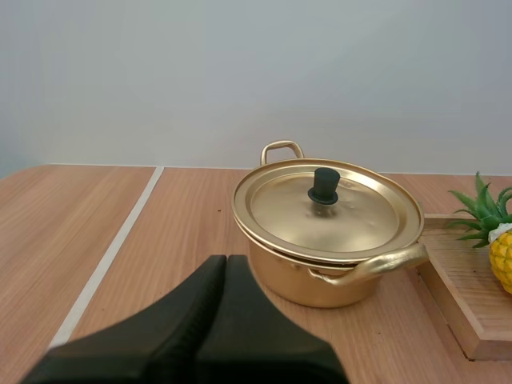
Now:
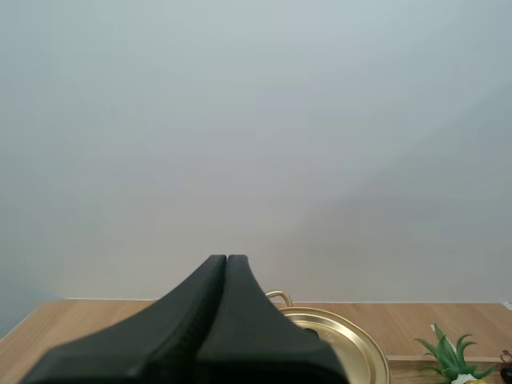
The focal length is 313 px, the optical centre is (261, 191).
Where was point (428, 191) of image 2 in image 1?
[482, 27]
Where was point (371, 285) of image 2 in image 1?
[392, 151]
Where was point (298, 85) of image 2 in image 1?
out of view
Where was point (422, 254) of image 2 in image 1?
[457, 115]
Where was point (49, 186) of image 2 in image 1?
out of view
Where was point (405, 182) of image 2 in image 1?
[454, 12]
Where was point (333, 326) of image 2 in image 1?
[353, 177]
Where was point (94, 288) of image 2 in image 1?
[76, 152]
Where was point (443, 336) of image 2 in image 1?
[485, 186]
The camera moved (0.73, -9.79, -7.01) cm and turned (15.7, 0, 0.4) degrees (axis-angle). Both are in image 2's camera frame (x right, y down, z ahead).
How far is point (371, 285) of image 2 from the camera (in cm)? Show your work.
Same point in image 1: (392, 151)
Lens distortion: small
Without the rotation = (392, 151) rotated by (-15.7, 0, -0.4) degrees = (392, 236)
Disparity in y = 236 - 285 = -49 px
Pixels from centre = 236 - 191 = 45 px
Depth = (focal length · move down - pixels from centre · move ahead) / disparity = (313 · (-9.79) - 45 · (-7.01)) / (-49) = (-3064.27 - (-315.45)) / (-49) = -2748.82 / (-49) = 56.1 cm
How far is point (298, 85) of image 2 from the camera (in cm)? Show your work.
Same point in image 1: out of view, so can't triangulate
Depth by eye ≈ 45.2 cm
